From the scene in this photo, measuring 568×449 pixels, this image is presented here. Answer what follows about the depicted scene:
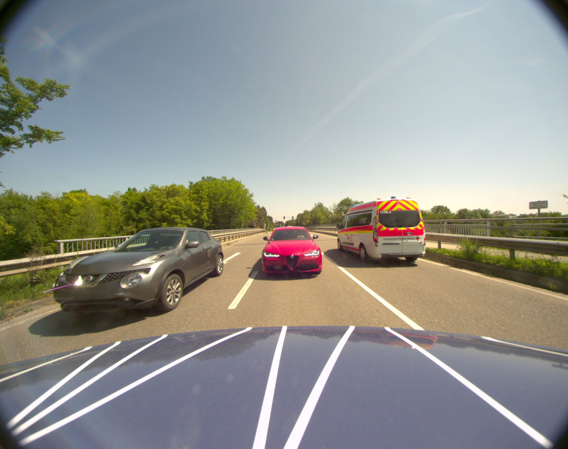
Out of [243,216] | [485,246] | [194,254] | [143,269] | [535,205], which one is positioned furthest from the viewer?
[243,216]

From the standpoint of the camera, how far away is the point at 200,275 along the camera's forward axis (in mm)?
4943

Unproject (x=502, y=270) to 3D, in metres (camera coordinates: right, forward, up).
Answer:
(5.91, 5.43, -1.19)

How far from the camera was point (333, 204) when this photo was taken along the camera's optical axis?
59.7 meters

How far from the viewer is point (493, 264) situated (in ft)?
19.5

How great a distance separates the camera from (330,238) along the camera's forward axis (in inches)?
829

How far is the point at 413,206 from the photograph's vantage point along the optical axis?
5522 millimetres

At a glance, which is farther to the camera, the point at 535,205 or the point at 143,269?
the point at 535,205

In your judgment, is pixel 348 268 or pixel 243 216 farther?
pixel 243 216

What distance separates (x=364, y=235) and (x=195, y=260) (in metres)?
5.65

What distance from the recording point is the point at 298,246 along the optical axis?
6267 mm

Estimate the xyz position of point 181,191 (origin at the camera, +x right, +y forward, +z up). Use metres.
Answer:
(-22.66, 43.46, 7.57)

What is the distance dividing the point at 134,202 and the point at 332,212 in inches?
2247

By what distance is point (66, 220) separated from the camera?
42.6 meters

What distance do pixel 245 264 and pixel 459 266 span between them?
304 inches

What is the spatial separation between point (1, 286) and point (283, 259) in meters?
6.17

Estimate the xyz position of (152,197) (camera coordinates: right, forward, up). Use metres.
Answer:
(-27.45, 41.38, 6.00)

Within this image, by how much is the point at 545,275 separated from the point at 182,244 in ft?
28.2

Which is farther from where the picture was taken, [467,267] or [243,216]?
[243,216]

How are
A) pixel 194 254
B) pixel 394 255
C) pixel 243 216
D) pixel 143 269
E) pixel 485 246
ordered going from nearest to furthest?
pixel 143 269 → pixel 194 254 → pixel 394 255 → pixel 485 246 → pixel 243 216

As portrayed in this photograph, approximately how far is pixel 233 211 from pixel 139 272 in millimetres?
49604

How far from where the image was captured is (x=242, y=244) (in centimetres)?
1768

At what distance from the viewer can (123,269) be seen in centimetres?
341
